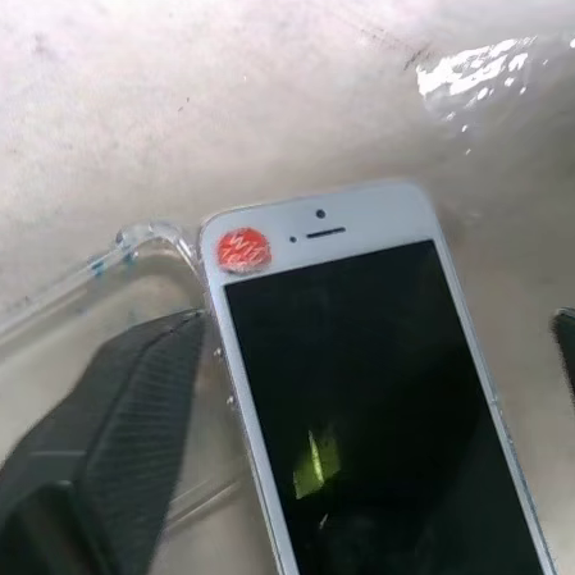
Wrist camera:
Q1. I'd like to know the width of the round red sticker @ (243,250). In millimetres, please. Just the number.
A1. 11

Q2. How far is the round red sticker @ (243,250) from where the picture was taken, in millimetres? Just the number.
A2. 109

